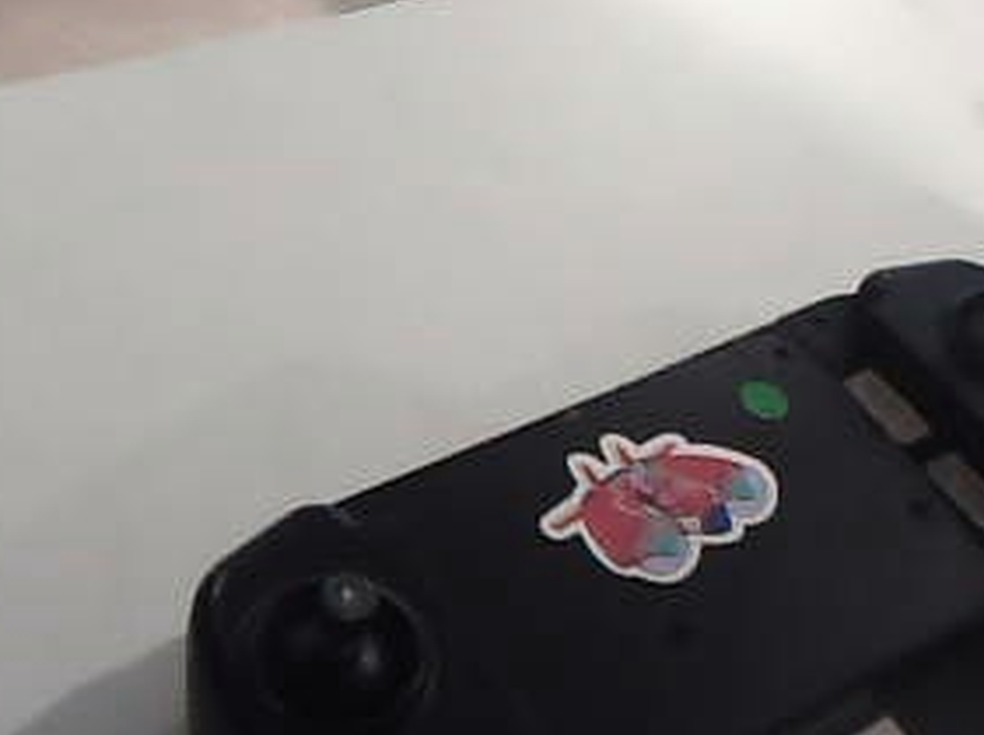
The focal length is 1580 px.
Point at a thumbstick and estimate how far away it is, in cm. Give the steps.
Location: (337, 645)
Endpoints: (257, 649), (421, 649)
Apparent size = 421 − 257 = 164 px
Real size ≈ 2.8 cm
Depth = focal length × real size ÷ apparent size = 1580 × 2.8 ÷ 164 = 27.0 cm
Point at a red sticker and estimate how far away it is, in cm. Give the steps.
Location: (667, 498)
Endpoints: (575, 485), (744, 530)
Apparent size = √((744 − 575)² + (530 − 485)²) = 175 px
Real size ≈ 3.5 cm
Depth = focal length × real size ÷ apparent size = 1580 × 3.5 ÷ 175 = 31.6 cm
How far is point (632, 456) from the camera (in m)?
0.322
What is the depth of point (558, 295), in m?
0.389
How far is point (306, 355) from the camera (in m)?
0.361
